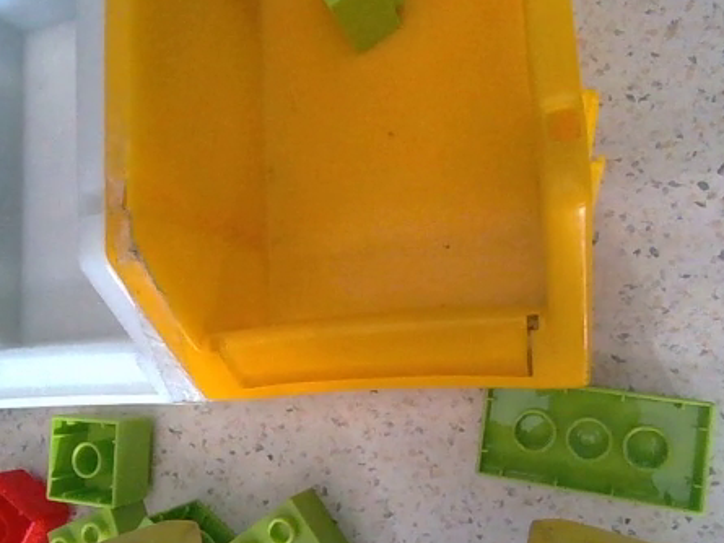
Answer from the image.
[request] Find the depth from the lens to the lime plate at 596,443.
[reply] That's 186 millimetres.
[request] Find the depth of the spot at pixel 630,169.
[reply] That's 205 millimetres.
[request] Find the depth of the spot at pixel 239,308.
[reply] That's 211 millimetres.
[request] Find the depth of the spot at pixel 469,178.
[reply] That's 218 millimetres.
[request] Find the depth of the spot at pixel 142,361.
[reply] That's 199 millimetres.
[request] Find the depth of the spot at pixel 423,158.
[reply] That's 224 millimetres.
